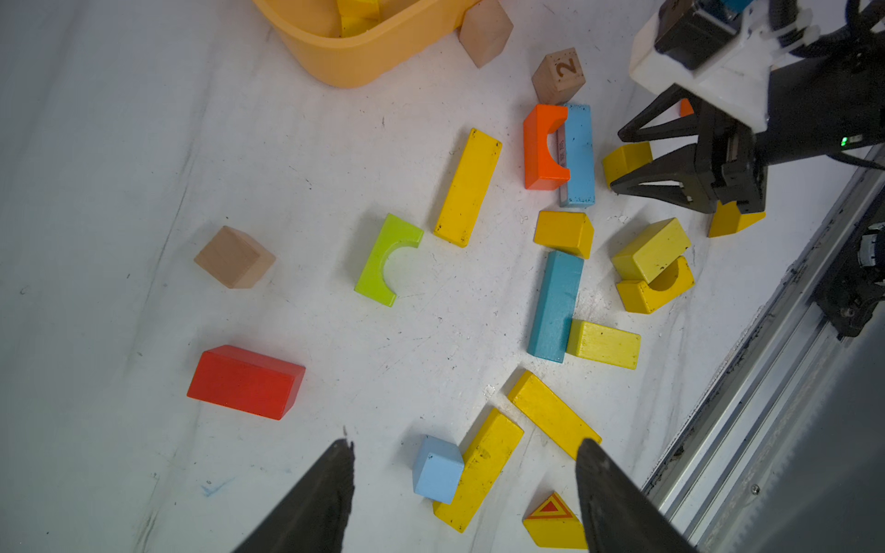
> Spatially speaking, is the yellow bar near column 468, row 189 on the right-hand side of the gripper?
yes
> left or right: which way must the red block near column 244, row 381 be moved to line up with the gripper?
right
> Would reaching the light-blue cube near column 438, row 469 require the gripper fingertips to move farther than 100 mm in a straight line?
yes
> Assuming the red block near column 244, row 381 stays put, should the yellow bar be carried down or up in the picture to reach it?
down
